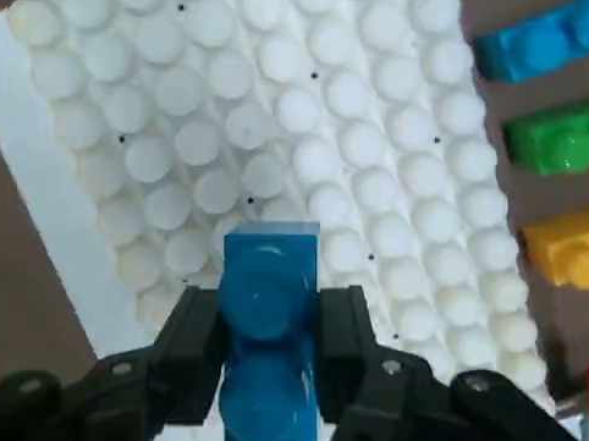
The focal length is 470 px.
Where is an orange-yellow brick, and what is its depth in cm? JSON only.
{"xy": [576, 247], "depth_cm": 30.3}
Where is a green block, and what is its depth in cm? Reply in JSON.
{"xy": [562, 139], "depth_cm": 27.7}
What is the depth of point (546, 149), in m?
0.286
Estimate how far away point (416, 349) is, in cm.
31.8
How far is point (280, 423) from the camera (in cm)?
12.3
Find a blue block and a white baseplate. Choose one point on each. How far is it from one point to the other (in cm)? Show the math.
Blue block: at (522, 51), depth ≈ 26.5 cm
White baseplate: at (271, 69), depth ≈ 27.4 cm
Offset across the image ≈ 14.2 cm
Depth offset = 27.4 - 26.5 = 0.9 cm
Distance = √(offset across the image² + depth offset²) = √(14.2² + 0.9²) = 14.2 cm
